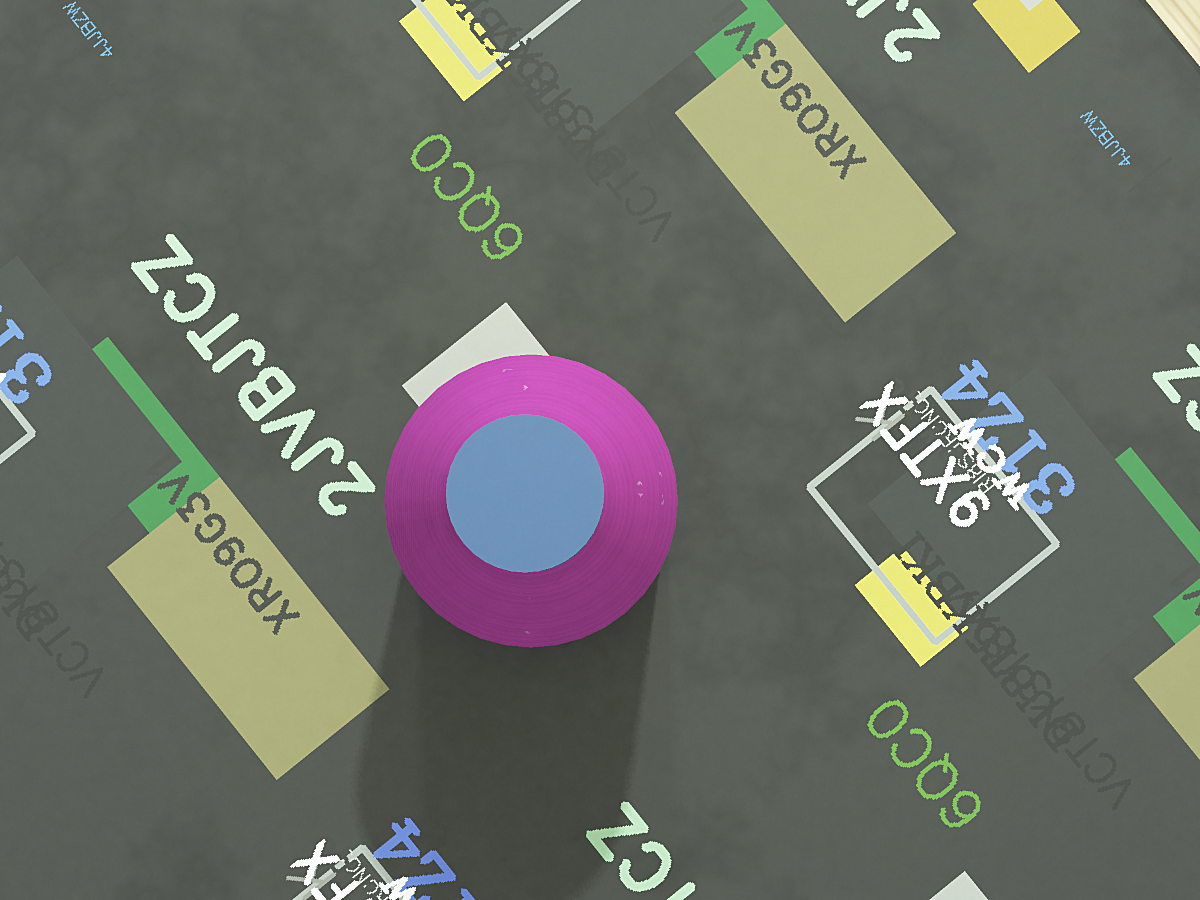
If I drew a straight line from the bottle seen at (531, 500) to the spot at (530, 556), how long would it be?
Roughly 0.4 in in a straight line.
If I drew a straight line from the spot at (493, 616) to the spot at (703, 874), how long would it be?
Roughly 5.6 in in a straight line.
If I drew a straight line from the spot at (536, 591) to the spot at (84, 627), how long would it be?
Roughly 6.8 in in a straight line.
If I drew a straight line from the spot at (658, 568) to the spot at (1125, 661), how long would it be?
Roughly 6.3 in in a straight line.
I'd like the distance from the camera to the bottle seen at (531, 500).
That's 21.7 in.
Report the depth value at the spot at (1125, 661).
It's about 27.8 in away.
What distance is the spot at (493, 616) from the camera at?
23.1 in.
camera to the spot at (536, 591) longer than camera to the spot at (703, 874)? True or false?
False
